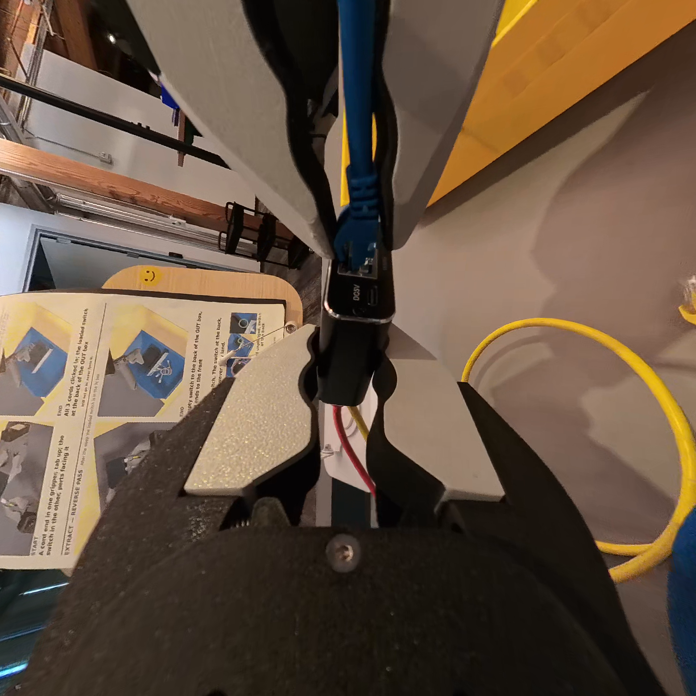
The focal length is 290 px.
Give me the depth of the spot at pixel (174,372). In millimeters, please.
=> around 335 millimeters
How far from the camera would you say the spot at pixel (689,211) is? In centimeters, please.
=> around 17.5 centimeters
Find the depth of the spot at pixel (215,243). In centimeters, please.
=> around 433.1 centimeters
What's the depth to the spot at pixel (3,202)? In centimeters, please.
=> around 310.4 centimeters
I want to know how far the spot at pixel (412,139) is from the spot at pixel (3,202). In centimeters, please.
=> around 500.4 centimeters
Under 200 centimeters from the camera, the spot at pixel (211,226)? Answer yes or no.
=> no
